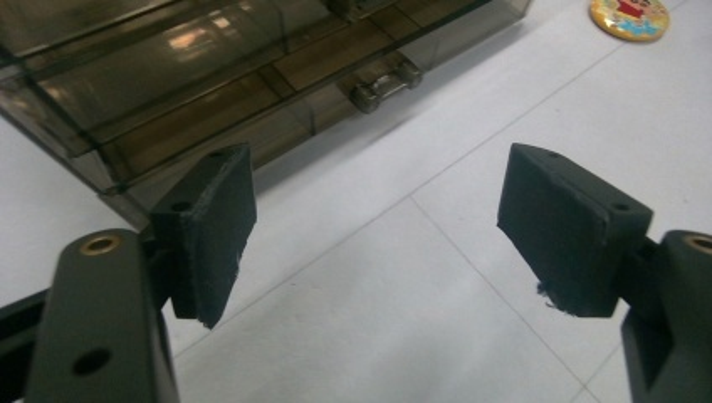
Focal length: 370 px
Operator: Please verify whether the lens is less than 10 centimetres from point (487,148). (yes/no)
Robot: no
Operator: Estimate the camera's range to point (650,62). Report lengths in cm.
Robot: 20 centimetres
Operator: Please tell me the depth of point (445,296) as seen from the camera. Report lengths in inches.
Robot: 5 inches
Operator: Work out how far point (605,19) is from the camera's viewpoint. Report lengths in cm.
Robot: 21 centimetres
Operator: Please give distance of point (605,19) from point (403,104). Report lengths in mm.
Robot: 137 millimetres
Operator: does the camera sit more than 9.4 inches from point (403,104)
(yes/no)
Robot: no
